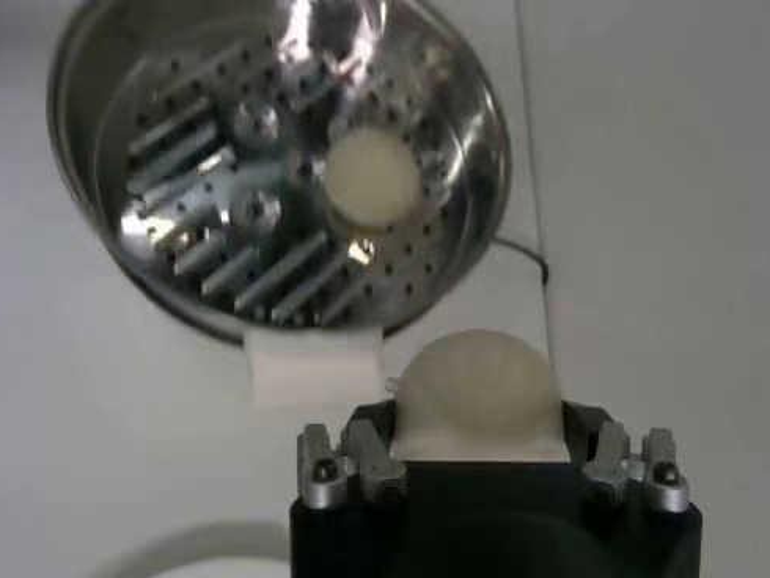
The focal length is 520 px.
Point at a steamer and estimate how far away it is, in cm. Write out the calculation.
Position in the image: (85, 176)
Edges: (62, 172), (509, 172)
Size in pixels = 509 − 62 = 447 px
Real size ≈ 29.3 cm
Distance from the camera = focal length × real size / size in pixels = 520 × 29.3 / 447 = 34.1 cm
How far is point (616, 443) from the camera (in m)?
0.18
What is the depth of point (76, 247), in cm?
47.5
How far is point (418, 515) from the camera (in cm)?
14.3
